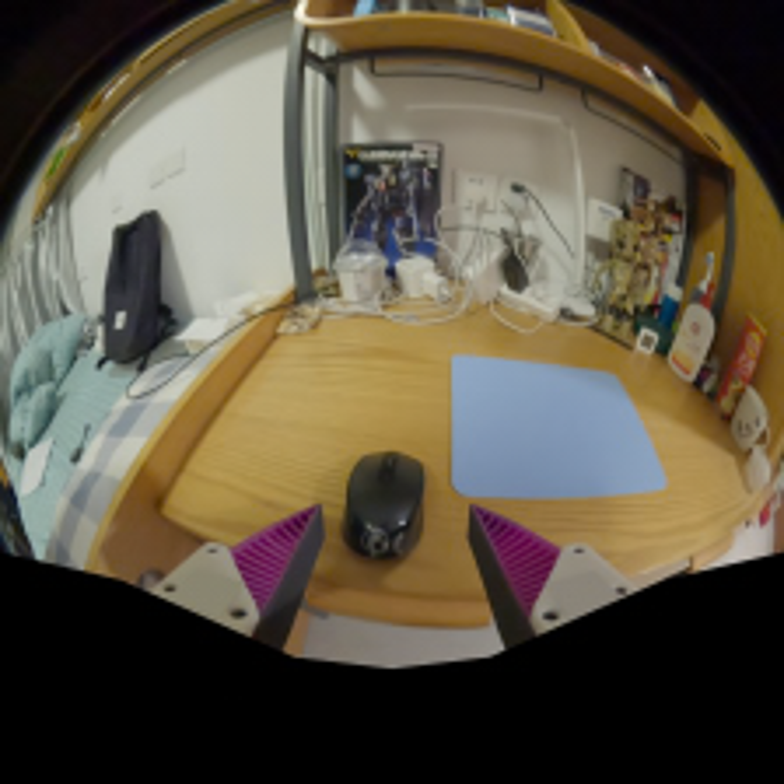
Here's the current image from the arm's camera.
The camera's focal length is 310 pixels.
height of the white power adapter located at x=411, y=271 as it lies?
6.1 centimeters
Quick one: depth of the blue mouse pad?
30.7 centimeters
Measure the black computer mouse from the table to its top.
3.1 centimeters
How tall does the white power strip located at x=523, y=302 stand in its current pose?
3.3 centimeters
